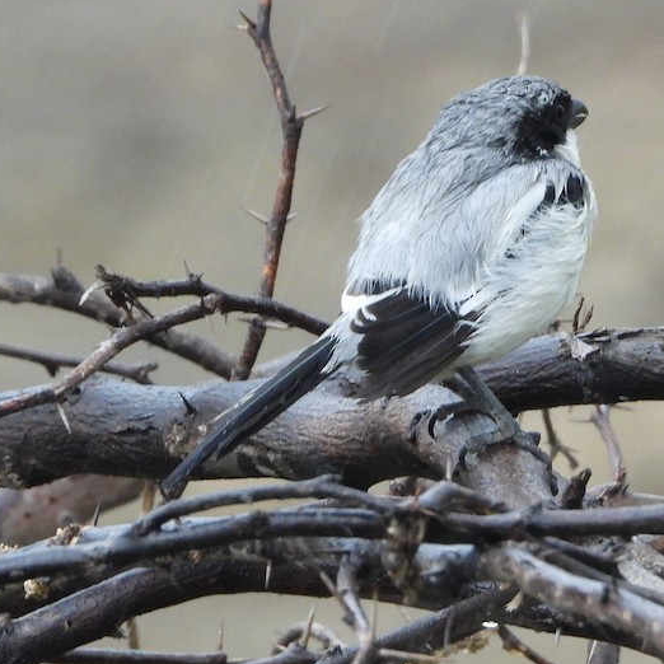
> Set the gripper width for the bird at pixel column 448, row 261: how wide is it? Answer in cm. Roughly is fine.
It measures about 7 cm.
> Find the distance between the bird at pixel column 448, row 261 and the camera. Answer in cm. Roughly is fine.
Its depth is about 65 cm.
